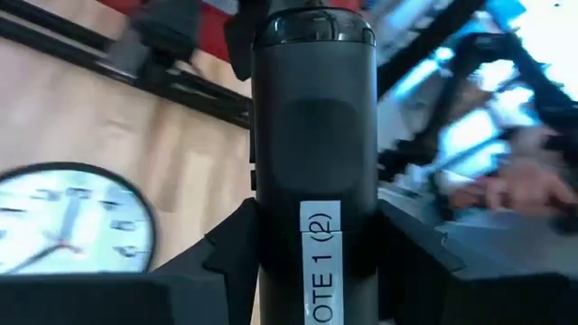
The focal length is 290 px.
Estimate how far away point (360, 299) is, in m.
0.087
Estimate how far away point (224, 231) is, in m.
0.078
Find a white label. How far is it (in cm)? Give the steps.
Position in the image: (322, 271)
Edge pixels: (303, 264), (342, 262)
Span in the image = sqrt((342 - 303)**2 + (264 - 262)**2) = 39 px
Actual span ~ 1.2 cm
Depth = focal length * actual span / span in the image = 290 * 1.2 / 39 = 8.9 cm
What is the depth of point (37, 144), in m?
0.386
